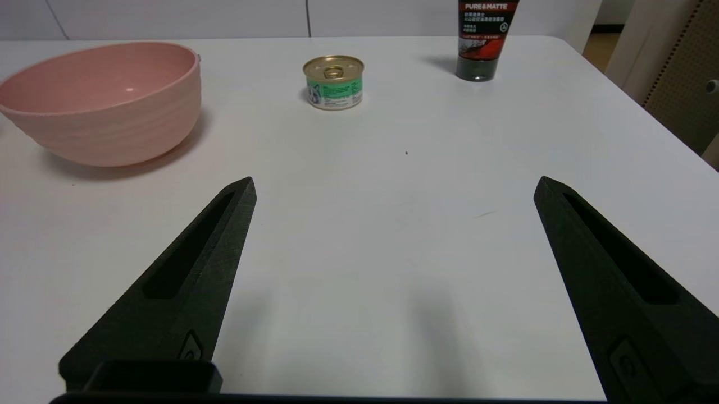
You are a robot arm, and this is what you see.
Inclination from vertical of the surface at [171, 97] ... 19°
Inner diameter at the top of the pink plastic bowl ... 143 mm
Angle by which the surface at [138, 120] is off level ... 73°
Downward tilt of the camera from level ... 41°
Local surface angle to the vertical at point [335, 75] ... 82°
